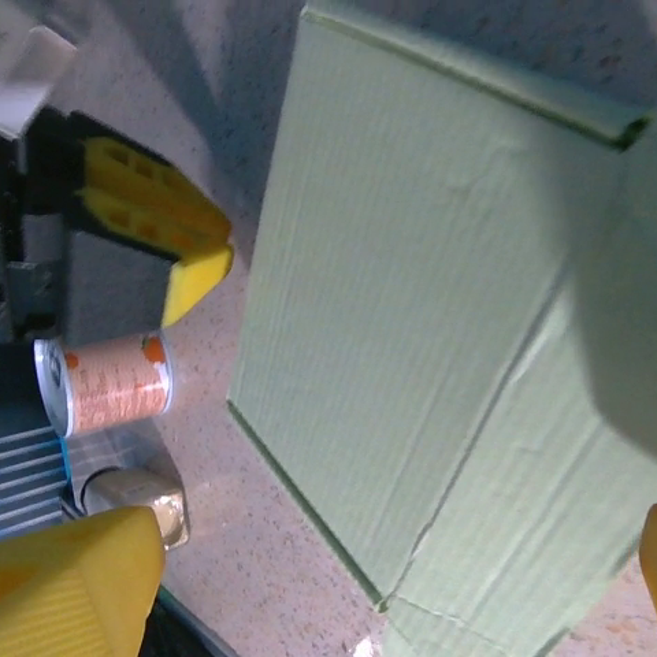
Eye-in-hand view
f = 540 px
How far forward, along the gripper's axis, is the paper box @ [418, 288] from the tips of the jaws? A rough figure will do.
roughly 5cm
